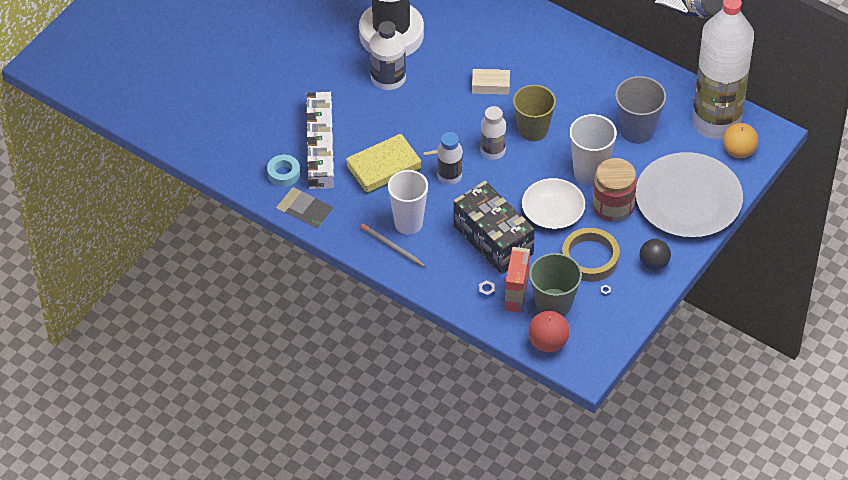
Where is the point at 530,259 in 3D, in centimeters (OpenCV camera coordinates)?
(18.2, 3.3, 433.5)

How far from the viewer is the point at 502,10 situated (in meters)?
4.677

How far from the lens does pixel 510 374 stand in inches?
206.37

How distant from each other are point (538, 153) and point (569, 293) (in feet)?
1.219

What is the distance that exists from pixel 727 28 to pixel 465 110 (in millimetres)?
519

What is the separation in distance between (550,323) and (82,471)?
4.370ft

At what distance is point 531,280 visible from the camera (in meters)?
4.205

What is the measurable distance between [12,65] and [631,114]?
44.42 inches

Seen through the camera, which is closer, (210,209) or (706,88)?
(706,88)

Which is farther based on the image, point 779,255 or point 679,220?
point 779,255

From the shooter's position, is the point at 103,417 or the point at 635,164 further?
the point at 103,417

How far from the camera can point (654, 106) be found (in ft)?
14.695

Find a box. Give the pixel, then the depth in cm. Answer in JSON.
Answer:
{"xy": [491, 225], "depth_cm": 428.7}

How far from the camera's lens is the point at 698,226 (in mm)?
4366

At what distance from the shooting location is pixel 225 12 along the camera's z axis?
467.8 centimetres

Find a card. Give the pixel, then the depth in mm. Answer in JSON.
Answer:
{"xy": [305, 207], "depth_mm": 4404}

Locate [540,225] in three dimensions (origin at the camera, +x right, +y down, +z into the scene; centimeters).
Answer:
(20.0, -2.5, 435.0)

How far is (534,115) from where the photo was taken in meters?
4.510

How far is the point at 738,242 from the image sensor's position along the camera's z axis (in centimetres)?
508.9
